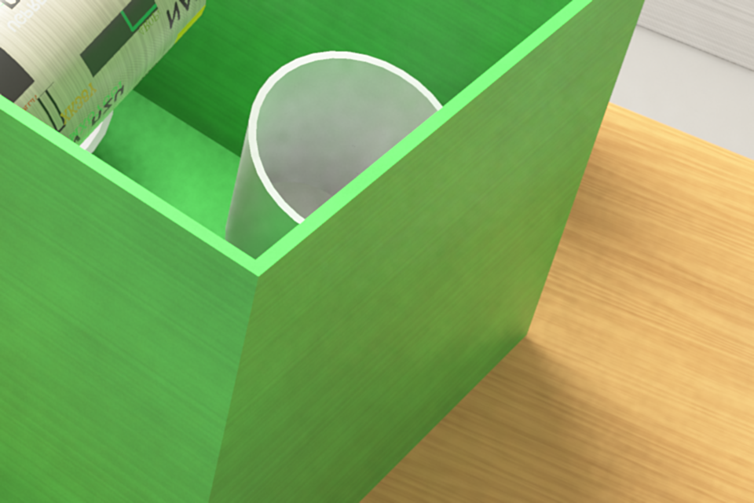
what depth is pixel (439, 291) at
801 millimetres
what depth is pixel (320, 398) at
747 millimetres
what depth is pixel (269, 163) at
891 millimetres
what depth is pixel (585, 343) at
958 millimetres
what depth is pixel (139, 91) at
1017 millimetres
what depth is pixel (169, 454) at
703 millimetres
